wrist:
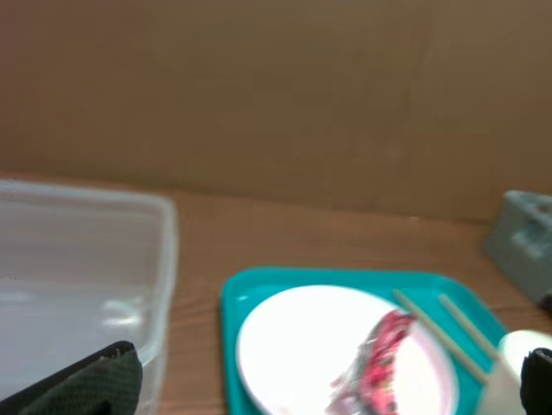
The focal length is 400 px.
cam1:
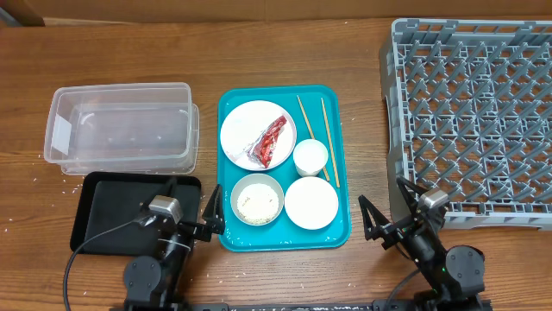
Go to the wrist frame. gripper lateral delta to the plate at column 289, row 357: 0.037 m left
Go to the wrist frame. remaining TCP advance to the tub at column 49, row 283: 0.209 m
